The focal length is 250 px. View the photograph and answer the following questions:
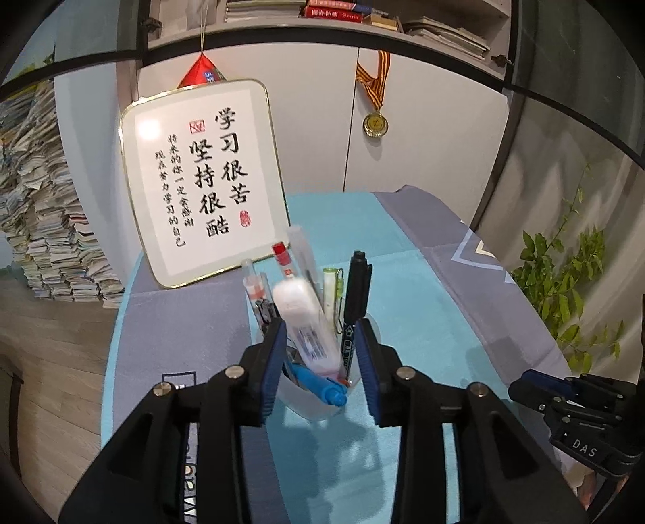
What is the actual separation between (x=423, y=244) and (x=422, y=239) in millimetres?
13

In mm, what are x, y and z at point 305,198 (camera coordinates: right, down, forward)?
(-33, -118, 443)

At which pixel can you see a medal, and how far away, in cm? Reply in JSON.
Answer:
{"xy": [375, 123], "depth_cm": 52.4}

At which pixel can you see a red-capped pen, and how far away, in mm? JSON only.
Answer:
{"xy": [280, 252], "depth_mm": 149}

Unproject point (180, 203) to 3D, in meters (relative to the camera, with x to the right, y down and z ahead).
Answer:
(-0.168, -0.069, 0.250)

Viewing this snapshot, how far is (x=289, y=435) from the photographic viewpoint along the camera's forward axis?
0.17m

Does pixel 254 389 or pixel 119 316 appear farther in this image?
pixel 119 316

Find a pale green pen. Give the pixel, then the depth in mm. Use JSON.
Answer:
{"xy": [331, 290], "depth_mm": 157}

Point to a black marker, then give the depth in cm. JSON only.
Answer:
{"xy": [357, 290], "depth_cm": 14.6}

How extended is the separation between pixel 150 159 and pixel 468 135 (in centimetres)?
78.3

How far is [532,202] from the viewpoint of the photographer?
59.7 cm

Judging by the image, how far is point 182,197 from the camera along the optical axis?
0.25 metres

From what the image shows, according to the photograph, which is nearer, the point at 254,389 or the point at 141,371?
the point at 254,389

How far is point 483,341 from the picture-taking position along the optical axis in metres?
0.24

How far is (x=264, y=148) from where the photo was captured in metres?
0.28

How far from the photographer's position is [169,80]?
353 millimetres

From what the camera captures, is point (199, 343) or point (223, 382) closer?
point (223, 382)

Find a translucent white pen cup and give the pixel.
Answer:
(306, 403)

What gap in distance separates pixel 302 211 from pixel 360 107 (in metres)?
0.32

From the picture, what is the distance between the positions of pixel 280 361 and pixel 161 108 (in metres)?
0.30

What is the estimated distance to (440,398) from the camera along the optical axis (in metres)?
0.07

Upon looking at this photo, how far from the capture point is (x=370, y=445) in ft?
0.55

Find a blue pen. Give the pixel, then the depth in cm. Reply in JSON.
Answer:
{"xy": [323, 389], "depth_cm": 9.9}
